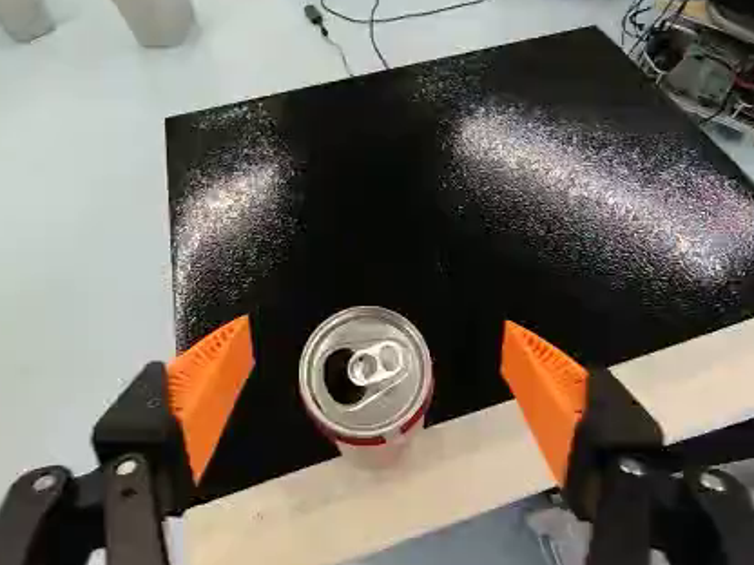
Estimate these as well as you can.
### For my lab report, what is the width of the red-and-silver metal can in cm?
6.1

